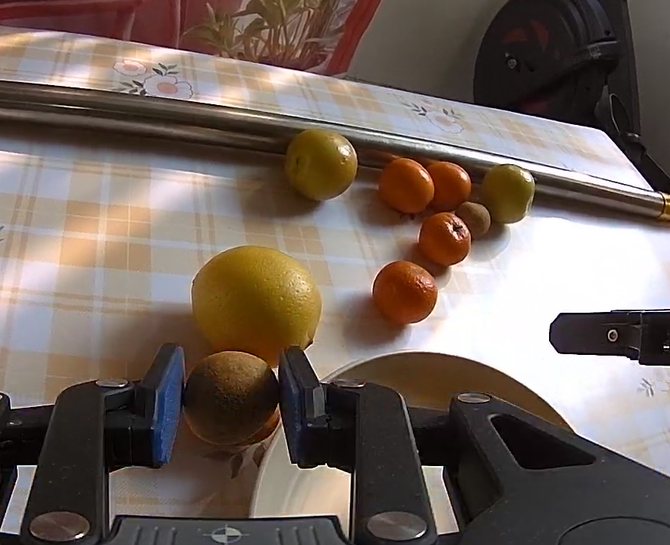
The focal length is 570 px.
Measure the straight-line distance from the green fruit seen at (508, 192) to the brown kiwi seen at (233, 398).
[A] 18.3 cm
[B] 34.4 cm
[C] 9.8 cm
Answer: B
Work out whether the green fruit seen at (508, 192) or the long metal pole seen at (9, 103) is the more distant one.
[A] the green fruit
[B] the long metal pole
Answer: A
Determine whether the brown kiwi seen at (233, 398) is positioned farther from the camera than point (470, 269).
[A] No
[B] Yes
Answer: A
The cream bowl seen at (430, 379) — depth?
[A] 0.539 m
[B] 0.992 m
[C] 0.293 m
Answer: C
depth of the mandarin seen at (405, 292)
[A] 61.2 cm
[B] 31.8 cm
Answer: B
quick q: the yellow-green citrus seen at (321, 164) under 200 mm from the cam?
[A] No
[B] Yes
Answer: A
